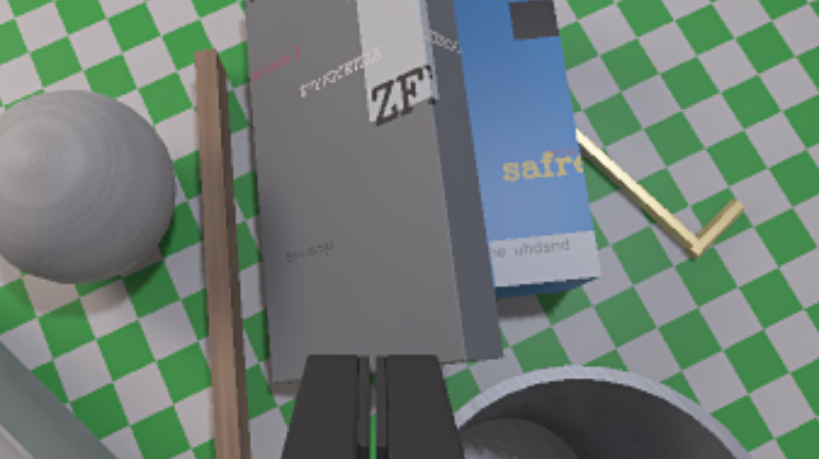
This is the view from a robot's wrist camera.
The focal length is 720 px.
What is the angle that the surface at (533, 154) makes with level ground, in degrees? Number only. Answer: 0
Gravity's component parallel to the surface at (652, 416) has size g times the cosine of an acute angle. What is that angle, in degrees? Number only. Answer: 8
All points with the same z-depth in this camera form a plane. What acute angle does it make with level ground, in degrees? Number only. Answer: 12
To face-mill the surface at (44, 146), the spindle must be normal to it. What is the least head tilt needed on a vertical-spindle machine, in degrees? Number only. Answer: 9
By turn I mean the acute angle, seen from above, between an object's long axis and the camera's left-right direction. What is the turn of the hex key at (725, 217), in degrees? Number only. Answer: 45
